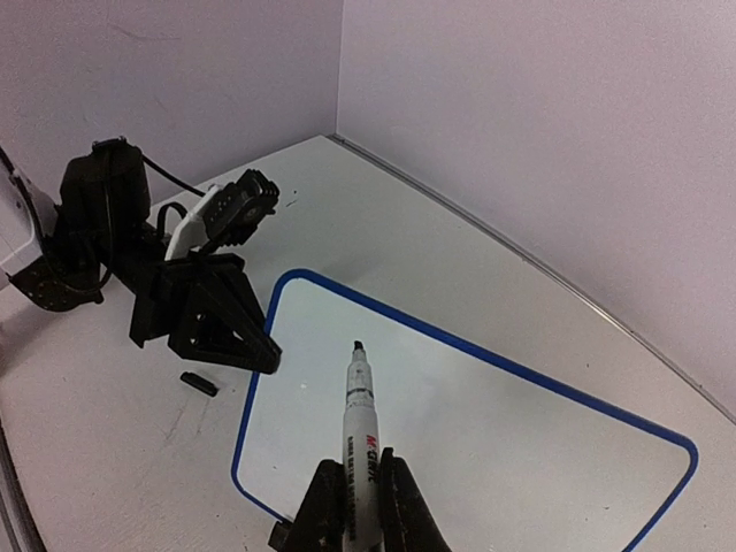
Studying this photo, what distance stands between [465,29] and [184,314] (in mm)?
526

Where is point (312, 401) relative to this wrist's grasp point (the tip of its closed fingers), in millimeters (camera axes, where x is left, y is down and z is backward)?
(35, 35, -168)

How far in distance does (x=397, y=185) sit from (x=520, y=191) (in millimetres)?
210

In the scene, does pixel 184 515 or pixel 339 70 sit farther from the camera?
pixel 339 70

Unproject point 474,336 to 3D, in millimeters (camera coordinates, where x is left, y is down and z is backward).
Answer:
(-138, 73, -463)

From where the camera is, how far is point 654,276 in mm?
445

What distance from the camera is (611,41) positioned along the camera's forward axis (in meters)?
0.35

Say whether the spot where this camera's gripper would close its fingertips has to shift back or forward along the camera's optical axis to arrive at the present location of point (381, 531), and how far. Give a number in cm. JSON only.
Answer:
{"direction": "back", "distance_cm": 2.3}

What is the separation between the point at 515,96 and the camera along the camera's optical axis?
489mm

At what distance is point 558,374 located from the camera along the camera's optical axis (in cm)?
43.0

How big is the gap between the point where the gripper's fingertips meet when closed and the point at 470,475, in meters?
0.16

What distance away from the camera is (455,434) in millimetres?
222

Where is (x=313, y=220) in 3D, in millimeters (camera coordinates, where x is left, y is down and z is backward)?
(71, -84, -587)

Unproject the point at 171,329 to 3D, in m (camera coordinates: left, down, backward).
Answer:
(0.140, 0.039, -0.269)

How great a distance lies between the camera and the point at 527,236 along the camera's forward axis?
59.0 cm

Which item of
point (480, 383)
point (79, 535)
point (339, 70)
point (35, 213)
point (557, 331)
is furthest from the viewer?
point (339, 70)

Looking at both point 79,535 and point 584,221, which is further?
point 584,221

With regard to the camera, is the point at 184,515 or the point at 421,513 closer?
the point at 421,513

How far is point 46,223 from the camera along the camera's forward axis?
0.24 metres

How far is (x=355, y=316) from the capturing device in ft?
0.79

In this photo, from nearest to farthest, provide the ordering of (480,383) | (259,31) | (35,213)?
(480,383)
(35,213)
(259,31)

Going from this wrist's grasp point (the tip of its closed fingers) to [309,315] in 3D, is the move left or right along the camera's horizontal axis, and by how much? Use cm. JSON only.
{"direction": "left", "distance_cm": 3.5}

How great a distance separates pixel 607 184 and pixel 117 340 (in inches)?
25.62

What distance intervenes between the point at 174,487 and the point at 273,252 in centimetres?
32.7

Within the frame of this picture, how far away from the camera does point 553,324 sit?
48.3 cm

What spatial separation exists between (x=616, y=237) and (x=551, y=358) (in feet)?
0.65

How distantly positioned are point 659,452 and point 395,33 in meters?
0.66
